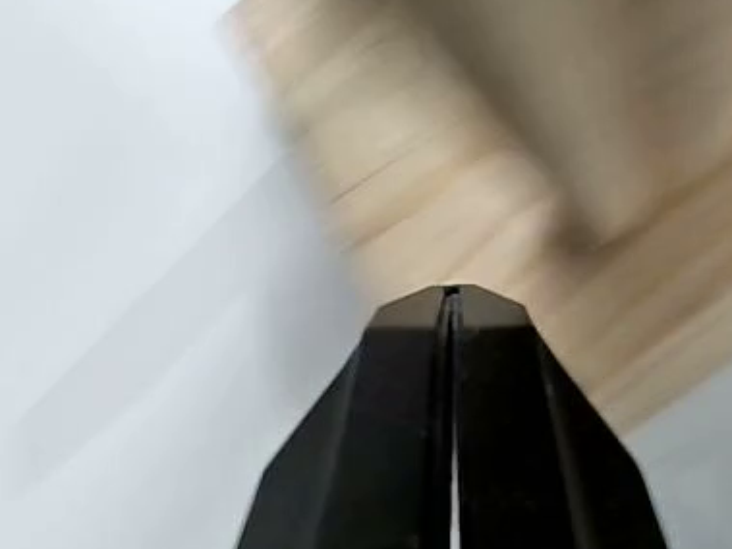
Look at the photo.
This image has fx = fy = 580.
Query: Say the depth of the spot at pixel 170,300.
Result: 0.169 meters
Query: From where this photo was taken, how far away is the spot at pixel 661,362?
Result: 0.092 meters
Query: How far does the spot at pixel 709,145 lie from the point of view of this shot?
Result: 0.092 meters
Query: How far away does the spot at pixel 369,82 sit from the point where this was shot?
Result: 0.155 meters
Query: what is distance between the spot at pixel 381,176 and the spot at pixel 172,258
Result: 0.073 meters
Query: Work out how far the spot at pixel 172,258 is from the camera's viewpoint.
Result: 0.177 meters
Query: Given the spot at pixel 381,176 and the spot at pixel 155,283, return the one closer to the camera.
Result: the spot at pixel 381,176
